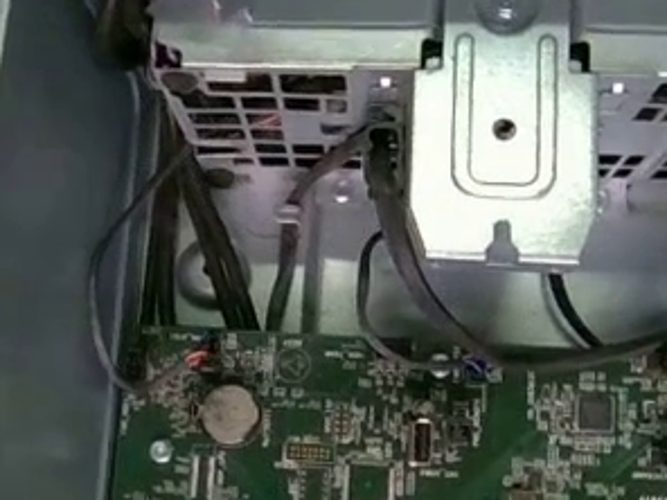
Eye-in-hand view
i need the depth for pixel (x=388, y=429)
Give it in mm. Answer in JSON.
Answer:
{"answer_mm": 301}
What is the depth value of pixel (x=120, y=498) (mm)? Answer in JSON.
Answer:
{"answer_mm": 293}
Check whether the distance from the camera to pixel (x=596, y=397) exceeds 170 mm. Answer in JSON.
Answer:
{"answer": true}
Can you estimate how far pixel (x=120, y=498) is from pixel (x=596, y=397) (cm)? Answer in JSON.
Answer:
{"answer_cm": 16.4}
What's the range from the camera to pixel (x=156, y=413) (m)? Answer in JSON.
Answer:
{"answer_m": 0.298}
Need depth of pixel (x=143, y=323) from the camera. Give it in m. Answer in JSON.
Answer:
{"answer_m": 0.303}
